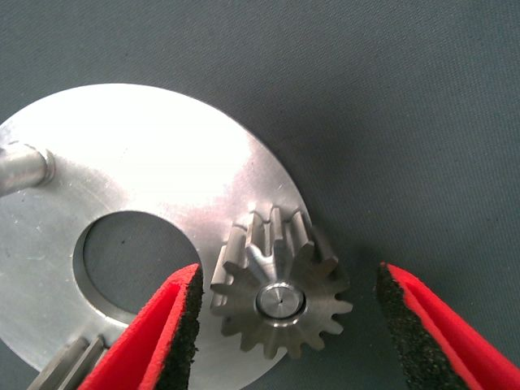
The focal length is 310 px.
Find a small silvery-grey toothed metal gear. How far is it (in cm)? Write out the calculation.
Position in the image: (277, 282)
Opposite edges: (221, 315), (334, 256)
Size in pixels = √((334 - 221)² + (315 - 256)²) = 127 px
Physical size ≈ 3.8 cm
Depth = focal length × physical size / size in pixels = 310 × 3.8 / 127 = 9.3 cm
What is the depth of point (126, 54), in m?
0.104
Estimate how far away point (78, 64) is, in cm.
10.5
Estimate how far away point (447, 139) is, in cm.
11.0
